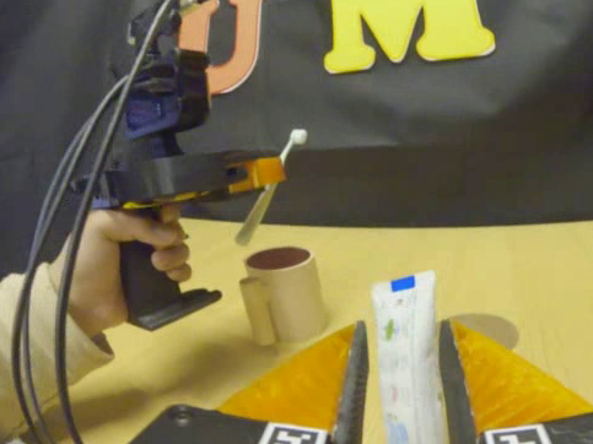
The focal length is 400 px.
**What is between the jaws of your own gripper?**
A white tube with coloured markings

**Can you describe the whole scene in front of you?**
A light wooden table stands in front of a dark backdrop with colourful letters on it. A person's hand on the left works a hand-held gripper that holds a thin, pale brush-like object near a beige mug. In the foreground, my own orange-padded gripper has a white tube between its jaws.

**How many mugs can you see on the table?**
There is one mug on the table.

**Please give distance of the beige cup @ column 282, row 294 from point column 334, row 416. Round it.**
12 inches

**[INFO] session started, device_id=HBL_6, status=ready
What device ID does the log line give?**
The device ID in the log line is HBL_6.

